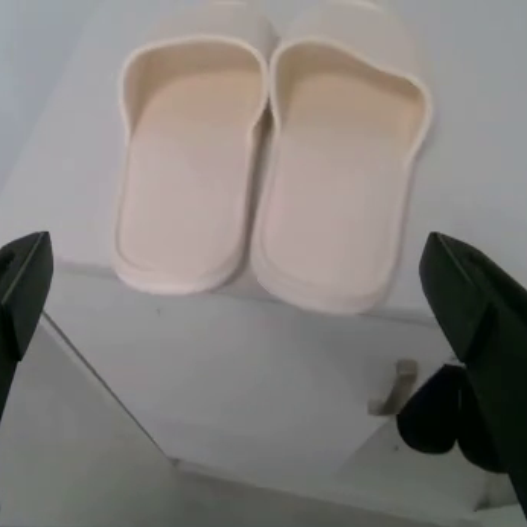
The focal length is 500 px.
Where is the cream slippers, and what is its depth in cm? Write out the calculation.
Pixel: (195, 168)
Opposite edges: (125, 140), (260, 153)
Size in pixels = sqrt((260 - 125)^2 + (153 - 140)^2) = 136 px
Actual size: about 8.9 cm
Distance from the camera = focal length * actual size / size in pixels = 500 * 8.9 / 136 = 32.7 cm
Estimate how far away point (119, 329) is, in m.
0.37
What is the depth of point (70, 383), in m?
1.14
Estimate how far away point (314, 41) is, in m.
0.30
